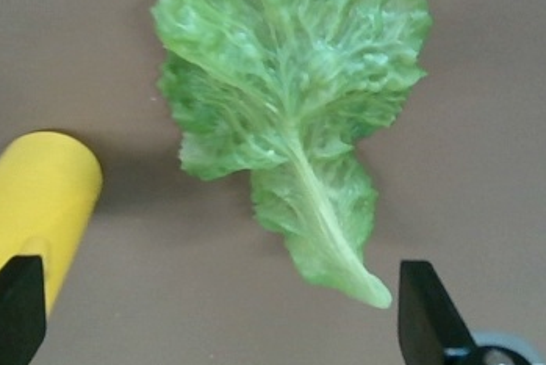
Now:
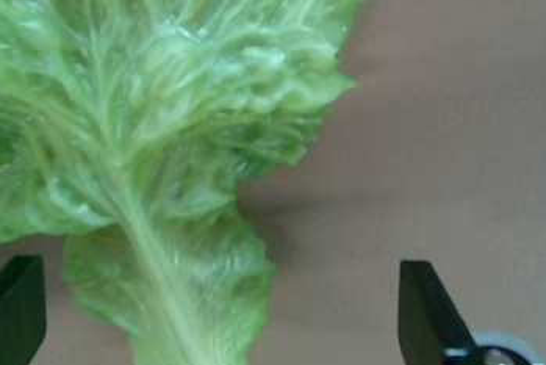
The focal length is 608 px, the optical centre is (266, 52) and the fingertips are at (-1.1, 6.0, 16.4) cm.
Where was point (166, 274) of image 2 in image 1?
[319, 191]
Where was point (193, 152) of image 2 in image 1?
[327, 120]
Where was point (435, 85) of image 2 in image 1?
[475, 73]
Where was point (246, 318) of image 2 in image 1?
[361, 225]
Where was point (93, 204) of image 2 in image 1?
[276, 149]
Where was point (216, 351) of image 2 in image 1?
[348, 242]
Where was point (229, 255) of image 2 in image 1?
[350, 184]
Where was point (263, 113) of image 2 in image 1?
[374, 92]
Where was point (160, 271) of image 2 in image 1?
[316, 189]
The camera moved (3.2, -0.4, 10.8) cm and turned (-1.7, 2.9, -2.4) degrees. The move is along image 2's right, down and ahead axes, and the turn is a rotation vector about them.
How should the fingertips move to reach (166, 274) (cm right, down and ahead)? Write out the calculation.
In image 1: (319, 191)
Lens distortion: small
Without the rotation = (319, 191) rotated by (1.7, -2.9, 2.4) degrees = (282, 173)
Parallax in x = 282 - 166 = 116 px
Pixels from centre = 282 - 266 = 16 px
Depth = (focal length * move right - pixels from centre * move ahead) / parallax = (608 * 3.2 - 16 * 10.8) / 116 = (1945.6 - 172.8) / 116 = 1772.8 / 116 = 15.3 cm
Right of the camera = (x - centre x) * depth / focal length = (166 - 266) * 15.3 / 608 = -2.5 cm
Down from the camera = (y - centre y) * depth / focal length = (274 - 52) * 15.3 / 608 = 5.6 cm
Offset = (right, down, depth) - fingertips = (-2.5, 5.6, 15.3) - (-1.1, 6.0, 16.4) = (-1.4, -0.4, -1.1) cm
Between the fingers? yes
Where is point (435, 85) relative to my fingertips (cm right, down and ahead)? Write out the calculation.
In image 1: (475, 73)
Lens distortion: small
Without the rotation = (475, 73) rotated by (1.7, -2.9, 2.4) degrees = (440, 63)
Parallax in y = 63 - 85 = -22 px
Pixels from centre = 63 - 52 = 11 px
Depth = (focal length * move down - pixels from centre * move ahead) / parallax = (608 * (-0.4) - 11 * 10.8) / (-22) = (-243.2 - 118.8) / (-22) = -362 / (-22) = 16.5 cm
Right of the camera = (x - centre x) * depth / focal length = (435 - 266) * 16.5 / 608 = 4.6 cm
Down from the camera = (y - centre y) * depth / focal length = (85 - 52) * 16.5 / 608 = 0.9 cm
Offset = (right, down, depth) - fingertips = (4.6, 0.9, 16.5) - (-1.1, 6.0, 16.4) = (5.7, -5.1, 0.1) cm
Between the fingers? no
